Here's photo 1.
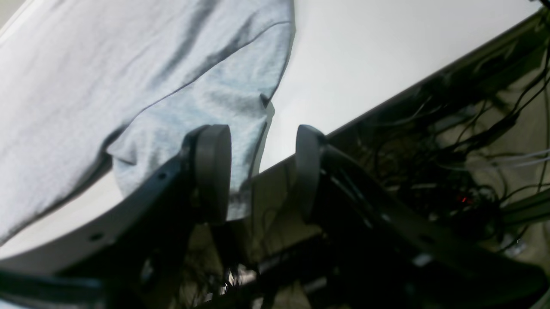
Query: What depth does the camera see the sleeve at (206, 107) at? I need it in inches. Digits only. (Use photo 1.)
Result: 9.5
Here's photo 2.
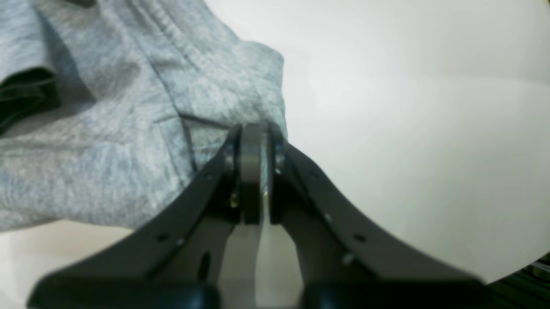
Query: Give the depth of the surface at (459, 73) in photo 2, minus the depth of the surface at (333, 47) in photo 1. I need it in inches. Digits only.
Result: -3.3
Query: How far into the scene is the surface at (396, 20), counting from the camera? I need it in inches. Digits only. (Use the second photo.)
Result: 5.1
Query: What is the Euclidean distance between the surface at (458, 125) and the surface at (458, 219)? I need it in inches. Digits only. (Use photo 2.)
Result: 2.3
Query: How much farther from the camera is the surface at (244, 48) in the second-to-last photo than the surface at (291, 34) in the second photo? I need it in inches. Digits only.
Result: 5.3
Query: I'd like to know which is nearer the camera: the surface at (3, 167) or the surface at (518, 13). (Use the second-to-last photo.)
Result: surface at (518, 13)
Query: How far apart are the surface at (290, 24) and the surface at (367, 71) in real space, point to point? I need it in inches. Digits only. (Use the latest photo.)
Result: 1.9
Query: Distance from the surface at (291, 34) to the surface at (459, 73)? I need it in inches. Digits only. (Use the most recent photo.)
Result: 4.1
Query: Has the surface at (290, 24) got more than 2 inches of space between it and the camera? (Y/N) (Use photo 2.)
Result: Y.
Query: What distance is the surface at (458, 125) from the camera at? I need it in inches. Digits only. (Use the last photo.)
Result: 5.5
